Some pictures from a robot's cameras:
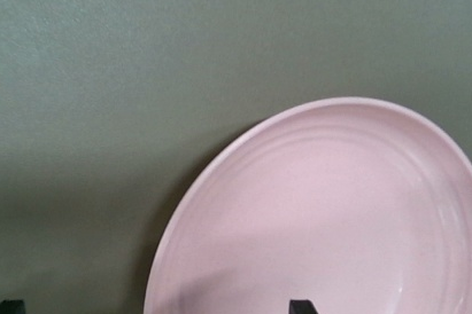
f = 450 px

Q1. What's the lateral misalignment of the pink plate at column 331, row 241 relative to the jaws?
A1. 0.087 metres right

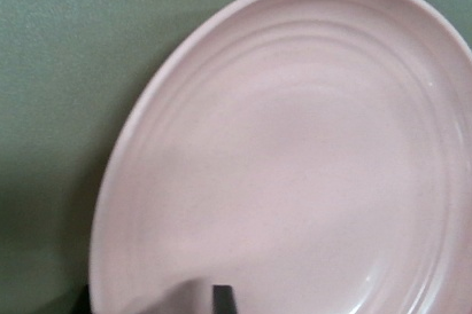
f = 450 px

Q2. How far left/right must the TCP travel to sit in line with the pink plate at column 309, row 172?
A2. 0.063 metres right

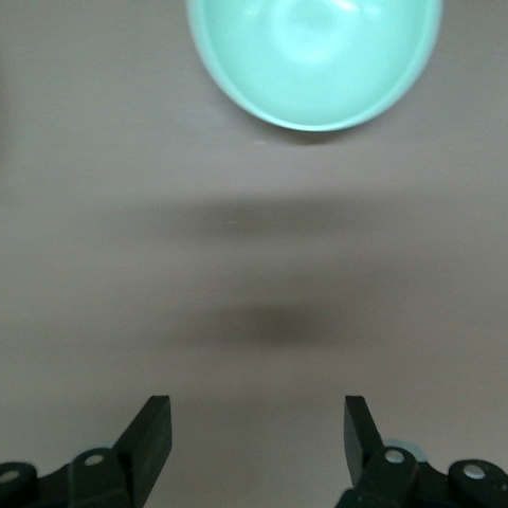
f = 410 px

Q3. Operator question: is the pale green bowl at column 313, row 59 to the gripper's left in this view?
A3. nope

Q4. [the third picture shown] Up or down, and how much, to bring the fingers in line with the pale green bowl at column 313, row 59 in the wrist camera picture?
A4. 0.185 metres up

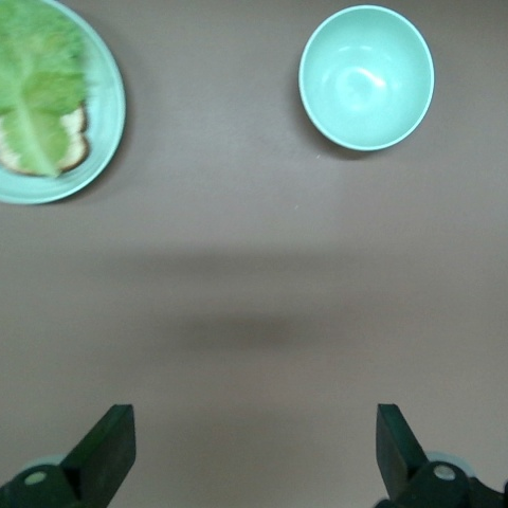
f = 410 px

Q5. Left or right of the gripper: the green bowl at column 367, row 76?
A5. right

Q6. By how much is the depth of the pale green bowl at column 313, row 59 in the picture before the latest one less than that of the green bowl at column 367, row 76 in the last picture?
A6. 0.168 metres

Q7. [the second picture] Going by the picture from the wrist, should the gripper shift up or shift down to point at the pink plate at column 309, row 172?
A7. up

